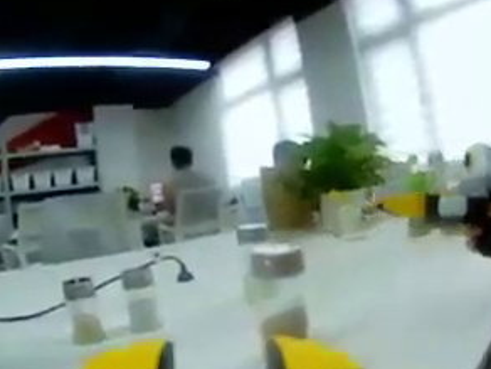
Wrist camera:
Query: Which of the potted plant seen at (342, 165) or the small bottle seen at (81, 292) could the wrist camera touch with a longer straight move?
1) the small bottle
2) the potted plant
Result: 2
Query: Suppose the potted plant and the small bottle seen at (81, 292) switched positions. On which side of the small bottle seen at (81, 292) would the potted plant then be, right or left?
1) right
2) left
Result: 2
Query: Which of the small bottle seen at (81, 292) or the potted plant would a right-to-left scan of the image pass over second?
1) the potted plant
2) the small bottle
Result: 2
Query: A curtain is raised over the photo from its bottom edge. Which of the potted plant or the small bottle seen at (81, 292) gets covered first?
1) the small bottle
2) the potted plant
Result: 1
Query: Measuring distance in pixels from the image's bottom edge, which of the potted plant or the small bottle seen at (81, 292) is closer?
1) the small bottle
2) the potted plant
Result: 1
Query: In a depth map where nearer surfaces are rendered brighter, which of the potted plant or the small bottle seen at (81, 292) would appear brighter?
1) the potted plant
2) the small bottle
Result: 2
